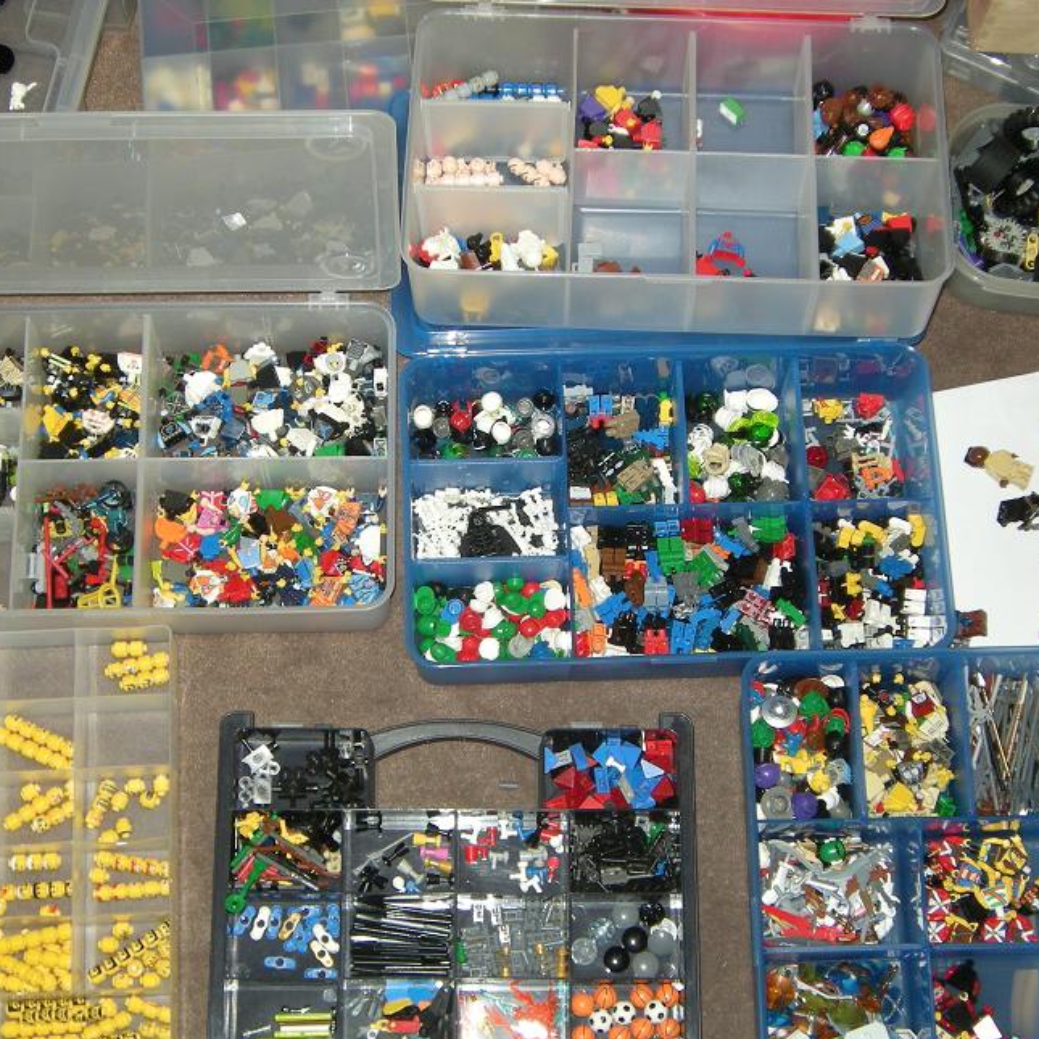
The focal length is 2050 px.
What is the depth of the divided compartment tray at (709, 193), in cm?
129.0
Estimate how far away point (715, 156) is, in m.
1.260
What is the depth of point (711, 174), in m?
1.260
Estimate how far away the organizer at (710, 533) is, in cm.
128.8
